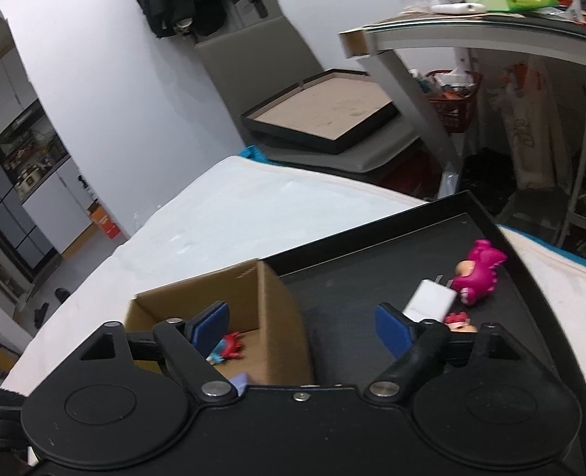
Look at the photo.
The black tray seen at 370,288 is how far from the camera? No need to be exact. Don't use digits. -> eleven inches
The white charger seen at 432,301 is how far from the camera? No need to be exact. Don't use digits. -> nine inches
The spot at 460,139 is how far from the camera? No need to be exact. Don't use digits. -> twenty-one inches
The spot at 113,107 is how far from the camera? No need to be exact. Don't use digits. -> forty-four inches
The pink dinosaur seen at 480,270 is how far from the camera? No need to be exact. Don't use digits. -> eight inches
The spot at 158,353 is how far from the camera? No need to be exact. Don't use digits. -> three inches
Depth reading at the spot at 227,344? No need to be exact. Don't use digits. -> ten inches
